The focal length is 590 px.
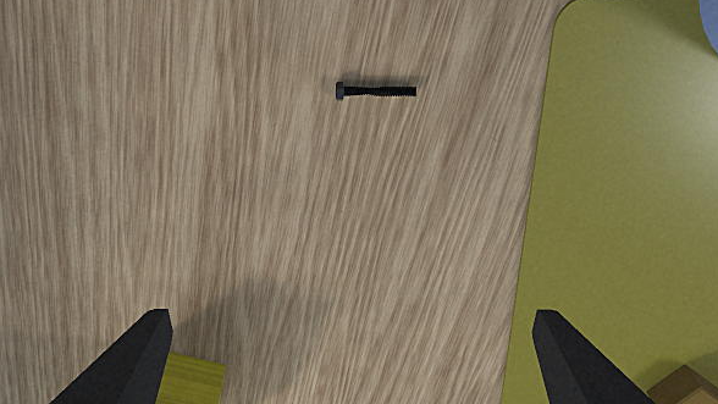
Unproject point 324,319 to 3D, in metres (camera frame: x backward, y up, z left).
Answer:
(-0.277, -0.055, 0.016)

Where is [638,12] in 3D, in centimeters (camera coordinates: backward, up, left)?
(-21.2, 6.7, -9.9)

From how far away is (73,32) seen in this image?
206 millimetres

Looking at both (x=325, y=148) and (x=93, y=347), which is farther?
(x=93, y=347)

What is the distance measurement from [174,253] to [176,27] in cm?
9.7

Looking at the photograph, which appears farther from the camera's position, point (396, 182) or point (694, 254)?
point (694, 254)

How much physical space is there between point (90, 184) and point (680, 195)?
24.3cm

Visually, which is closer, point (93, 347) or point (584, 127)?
point (584, 127)

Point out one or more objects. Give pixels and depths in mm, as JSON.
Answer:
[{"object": "bolt", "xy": [374, 90], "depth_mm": 218}, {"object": "block", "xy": [694, 399], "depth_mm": 291}]

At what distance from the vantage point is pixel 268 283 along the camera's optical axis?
0.869 feet

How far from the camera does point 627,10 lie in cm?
21.1

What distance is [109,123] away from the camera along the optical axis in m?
0.223

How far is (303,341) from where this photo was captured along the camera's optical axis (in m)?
0.283

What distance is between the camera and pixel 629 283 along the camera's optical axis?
274mm

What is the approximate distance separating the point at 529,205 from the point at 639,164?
46 millimetres

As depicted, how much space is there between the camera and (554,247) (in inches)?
10.27

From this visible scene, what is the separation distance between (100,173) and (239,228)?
5.9 centimetres

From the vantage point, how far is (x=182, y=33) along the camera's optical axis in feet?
0.682
